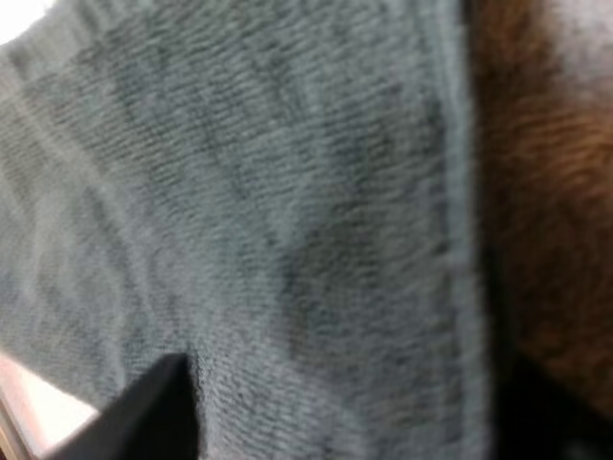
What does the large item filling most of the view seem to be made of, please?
It seems to be made of a soft, textured fabric.

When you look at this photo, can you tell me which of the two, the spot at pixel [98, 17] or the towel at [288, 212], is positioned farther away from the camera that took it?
spot at pixel [98, 17]

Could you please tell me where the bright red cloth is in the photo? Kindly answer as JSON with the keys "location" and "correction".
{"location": "across the middle and left of the photo", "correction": "The cloth is grey rather than bright red."}

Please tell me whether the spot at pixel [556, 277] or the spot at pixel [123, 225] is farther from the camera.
spot at pixel [123, 225]

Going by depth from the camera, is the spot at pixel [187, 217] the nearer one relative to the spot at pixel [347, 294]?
Nope.

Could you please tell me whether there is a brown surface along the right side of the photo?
Yes, there is a brown surface along the right side.

